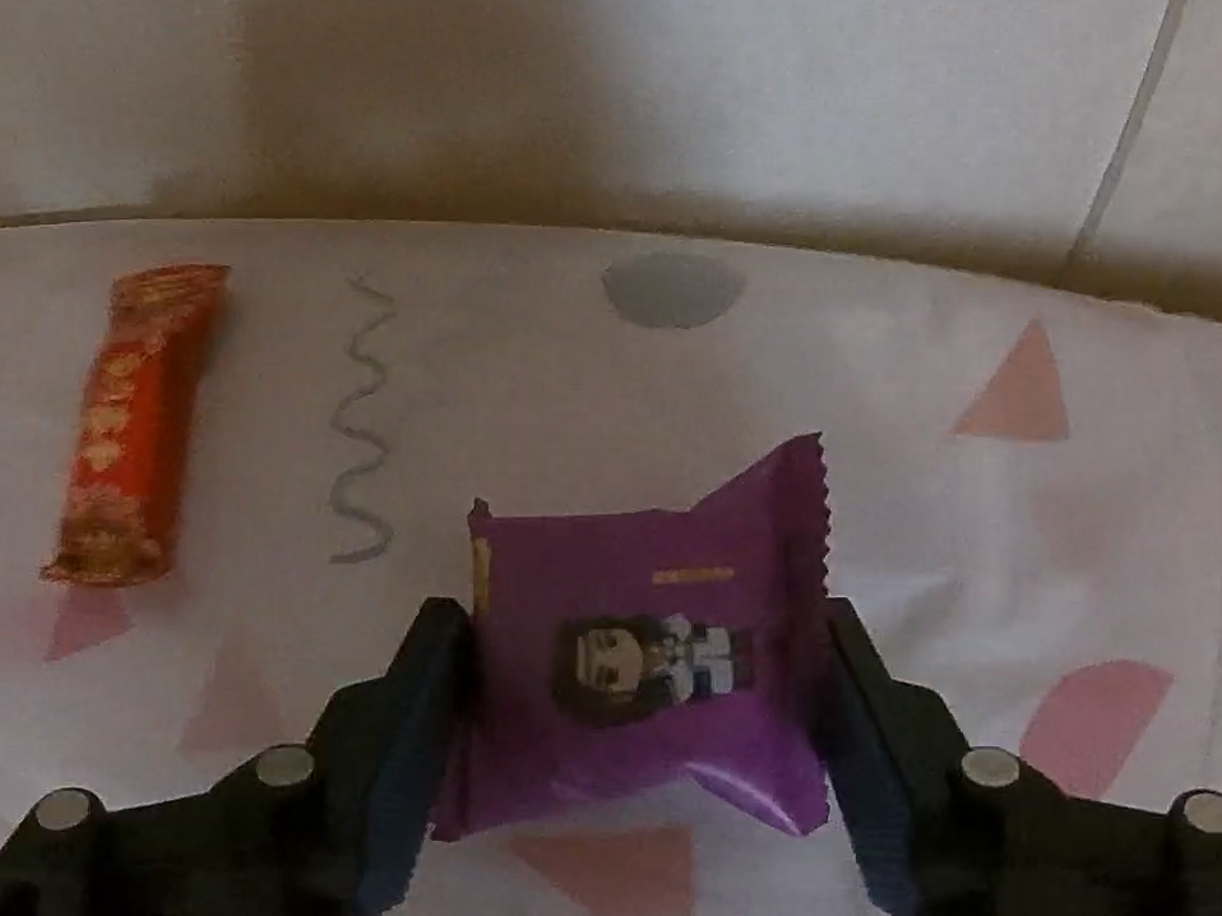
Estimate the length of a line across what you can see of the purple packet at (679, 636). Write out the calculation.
Physical size ≈ 4.9 cm
Edge pixels: (476, 640), (826, 634)
Size in pixels = √((826 − 476)² + (640 − 634)²) = 350 px
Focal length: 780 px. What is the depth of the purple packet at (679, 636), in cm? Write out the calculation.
Distance from the camera = focal length × physical size ÷ size in pixels = 780 × 4.9 ÷ 350 = 10.9 cm
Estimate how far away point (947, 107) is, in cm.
15.0
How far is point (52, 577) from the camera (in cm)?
13.4
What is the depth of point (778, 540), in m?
0.110
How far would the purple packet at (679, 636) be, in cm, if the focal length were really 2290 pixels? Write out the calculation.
Distance from the camera = focal length × physical size ÷ size in pixels = 2290 × 4.9 ÷ 350 = 32.1 cm
